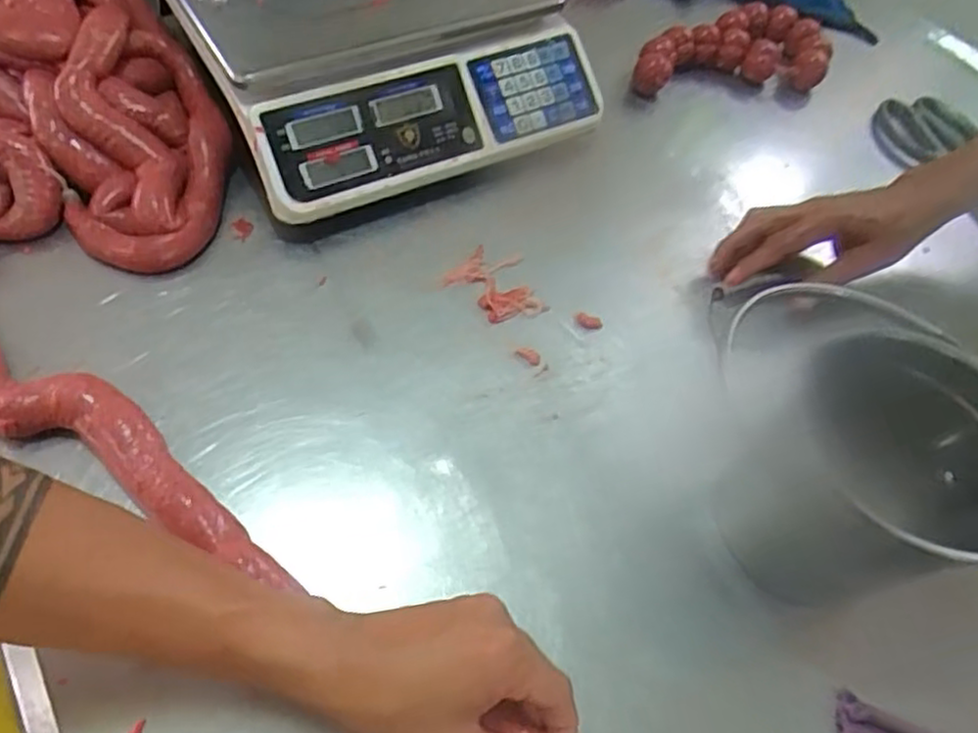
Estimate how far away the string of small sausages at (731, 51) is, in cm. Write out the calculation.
Edges: (638, 54), (832, 49)
Real size ≈ 20.9 cm
Apparent size = √((832 - 638)² + (54 - 49)²) = 194 px
Focal length ≈ 710 px
Depth = focal length × real size / apparent size = 710 × 20.9 / 194 = 76.5 cm
